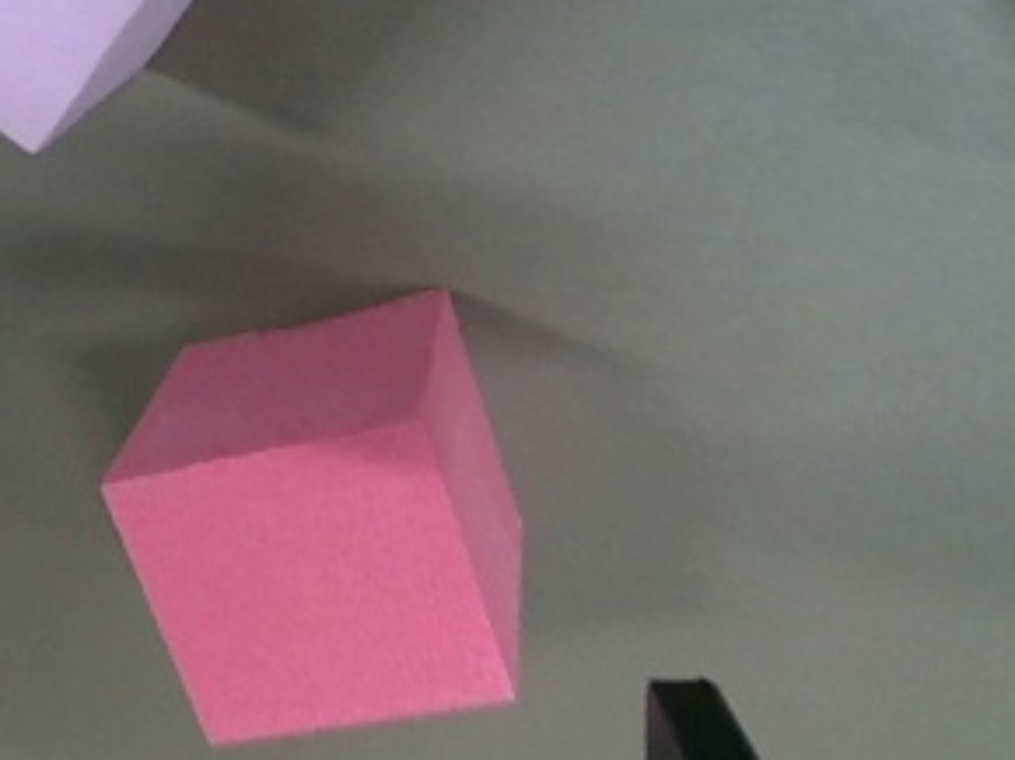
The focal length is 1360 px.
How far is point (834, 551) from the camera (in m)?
0.286
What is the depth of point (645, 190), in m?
0.266
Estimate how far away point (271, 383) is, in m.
0.259
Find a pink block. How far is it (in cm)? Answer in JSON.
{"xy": [313, 506], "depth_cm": 23.4}
